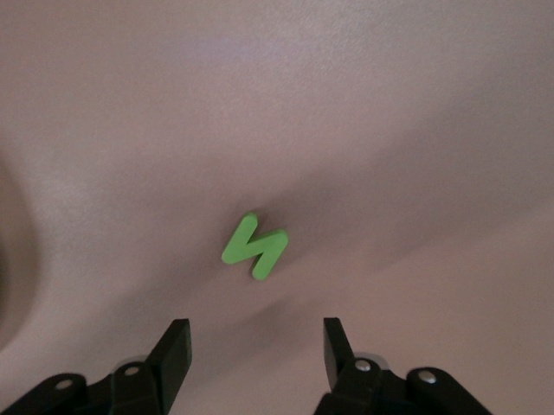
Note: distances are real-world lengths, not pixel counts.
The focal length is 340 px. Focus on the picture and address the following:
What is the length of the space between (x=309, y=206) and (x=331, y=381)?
0.10 m

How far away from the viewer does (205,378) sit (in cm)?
22.1

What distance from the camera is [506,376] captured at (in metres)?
0.24

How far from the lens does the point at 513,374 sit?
24.0 centimetres

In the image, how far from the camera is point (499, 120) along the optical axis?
0.641 ft

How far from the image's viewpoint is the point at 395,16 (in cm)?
17.8

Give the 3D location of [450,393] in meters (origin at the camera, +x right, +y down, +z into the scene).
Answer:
(0.049, 0.053, 0.095)

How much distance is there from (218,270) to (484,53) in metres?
0.20

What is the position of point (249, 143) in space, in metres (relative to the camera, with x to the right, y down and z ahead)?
(-0.016, -0.036, 0.187)

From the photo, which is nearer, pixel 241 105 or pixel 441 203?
pixel 241 105

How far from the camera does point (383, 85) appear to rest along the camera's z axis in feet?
0.61

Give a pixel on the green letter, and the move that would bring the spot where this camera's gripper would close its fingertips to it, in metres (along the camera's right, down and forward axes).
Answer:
[254,246], offset (-0.003, -0.038, 0.030)

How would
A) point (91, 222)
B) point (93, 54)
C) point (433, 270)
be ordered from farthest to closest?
point (433, 270) → point (91, 222) → point (93, 54)

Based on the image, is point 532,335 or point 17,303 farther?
point 532,335

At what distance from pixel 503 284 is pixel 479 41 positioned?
154 mm

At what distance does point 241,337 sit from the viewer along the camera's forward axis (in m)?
0.21

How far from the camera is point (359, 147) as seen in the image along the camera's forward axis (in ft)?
0.63

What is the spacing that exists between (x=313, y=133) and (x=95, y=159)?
121 millimetres
